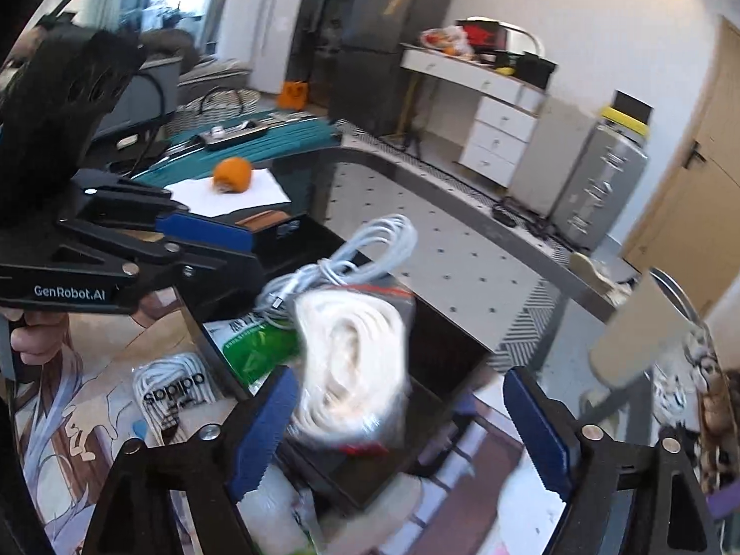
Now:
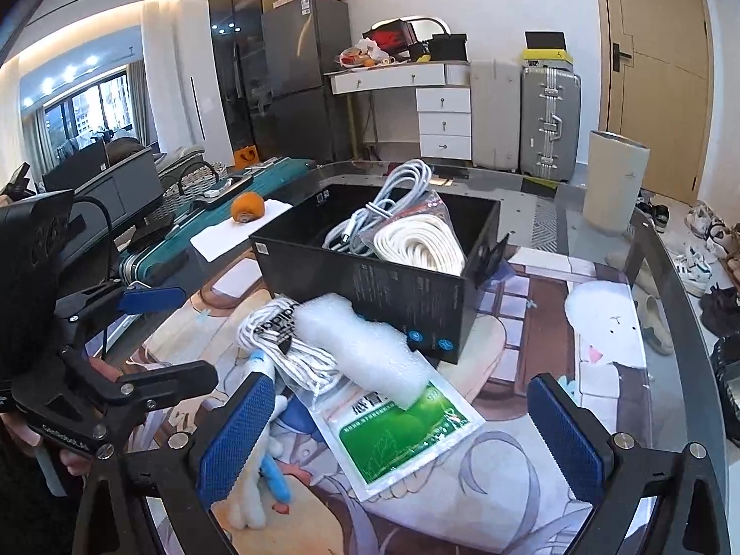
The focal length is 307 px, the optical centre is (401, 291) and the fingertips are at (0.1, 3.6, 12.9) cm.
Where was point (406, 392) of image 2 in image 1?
[276, 537]
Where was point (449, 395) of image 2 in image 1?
out of view
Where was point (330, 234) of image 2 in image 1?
[269, 285]
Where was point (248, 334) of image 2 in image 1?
[141, 392]
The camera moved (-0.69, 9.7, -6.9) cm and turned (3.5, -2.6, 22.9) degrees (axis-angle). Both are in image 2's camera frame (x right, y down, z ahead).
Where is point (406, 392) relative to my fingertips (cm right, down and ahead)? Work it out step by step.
Same point in image 1: (276, 537)
Lens distortion: too large to triangulate
Depth by eye ≈ 16.7 cm
Right of the camera ≈ 0.3 cm
Down from the camera ≈ 5.7 cm
From the fingertips = (right, down, depth) − fingertips = (0.3, 5.7, 16.7) − (0.1, 3.6, 12.9) = (0.2, 2.1, 3.8) cm
Would the fingertips close on that exact spot? no
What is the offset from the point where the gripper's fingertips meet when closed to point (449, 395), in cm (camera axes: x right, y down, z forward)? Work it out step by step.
Same point in image 1: out of view, so can't triangulate
Depth by eye ≈ 18.1 cm
Right of the camera ≈ 3.0 cm
Down from the camera ≈ 6.5 cm
From the fingertips = (right, down, depth) − fingertips = (3.0, 6.5, 18.1) − (0.1, 3.6, 12.9) = (2.9, 2.9, 5.2) cm
Would the fingertips close on that exact spot? no
